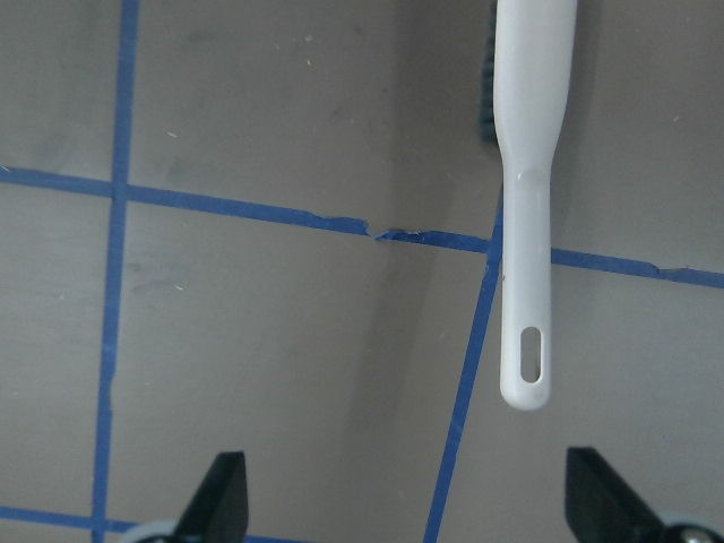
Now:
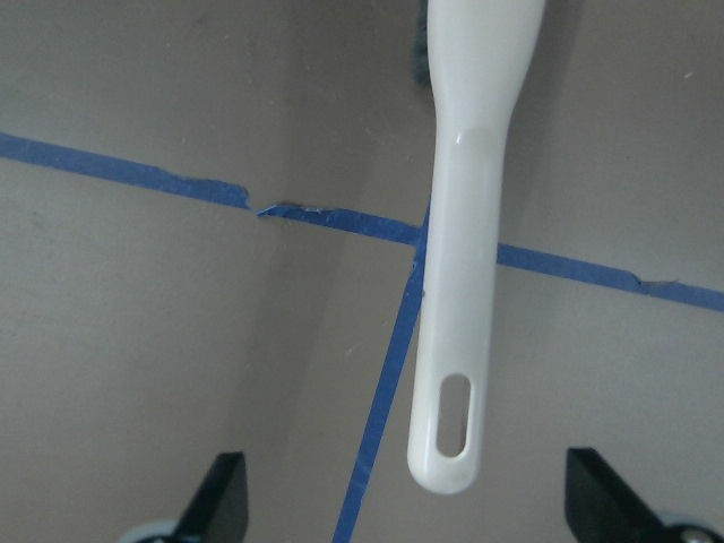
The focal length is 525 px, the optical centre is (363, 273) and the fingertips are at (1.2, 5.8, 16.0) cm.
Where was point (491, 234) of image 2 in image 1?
[546, 237]
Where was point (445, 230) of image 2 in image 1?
[514, 235]
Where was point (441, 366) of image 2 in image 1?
[520, 322]
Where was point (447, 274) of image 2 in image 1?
[519, 264]
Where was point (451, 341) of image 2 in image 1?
[526, 305]
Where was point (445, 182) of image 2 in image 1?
[512, 205]
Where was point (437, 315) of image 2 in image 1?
[514, 290]
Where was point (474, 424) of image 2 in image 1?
[545, 360]
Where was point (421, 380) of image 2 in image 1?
[506, 333]
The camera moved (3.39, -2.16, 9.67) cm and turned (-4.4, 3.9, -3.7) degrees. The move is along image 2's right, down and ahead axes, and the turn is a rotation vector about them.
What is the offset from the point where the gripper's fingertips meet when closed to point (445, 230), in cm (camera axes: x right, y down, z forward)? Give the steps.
Match in image 1: (514, 235)
Lens distortion: small
With the camera's turn undone = (514, 235) rotated by (4.4, -3.9, 3.7) degrees = (480, 204)
Shift in x = 480 − 445 = 35 px
Pixels from centre = 480 − 363 = 117 px
Depth = (focal length × move right − pixels from centre × move ahead) / shift = (525 × 3.39 − 117 × 9.67) / 35 = (1779.75 − 1131.39) / 35 = 648.36 / 35 = 18.5 cm
Right of the camera = (x − centre x) × depth / focal length = (445 − 363) × 18.5 / 525 = 2.9 cm
Down from the camera = (y − centre y) × depth / focal length = (230 − 273) × 18.5 / 525 = -1.5 cm
From the fingertips = (right, down, depth) − fingertips = (2.9, -1.5, 18.5) − (1.2, 5.8, 16.0) = (1.7, -7.3, 2.5) cm
Between the fingers? no
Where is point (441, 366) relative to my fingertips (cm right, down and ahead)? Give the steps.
Match in image 1: (520, 322)
Lens distortion: small
With the camera's turn undone = (520, 322) rotated by (4.4, -3.9, 3.7) degrees = (479, 290)
Shift in y = 290 − 366 = -76 px
Pixels from centre = 290 − 273 = 17 px
Depth = (focal length × move down − pixels from centre × move ahead) / shift = (525 × (-2.16) − 17 × 9.67) / (-76) = (-1134 − 164.39) / (-76) = -1298.39 / (-76) = 17.1 cm
Right of the camera = (x − centre x) × depth / focal length = (441 − 363) × 17.1 / 525 = 2.5 cm
Down from the camera = (y − centre y) × depth / focal length = (366 − 273) × 17.1 / 525 = 3.0 cm
From the fingertips = (right, down, depth) − fingertips = (2.5, 3.0, 17.1) − (1.2, 5.8, 16.0) = (1.3, -2.8, 1.1) cm
Between the fingers? no
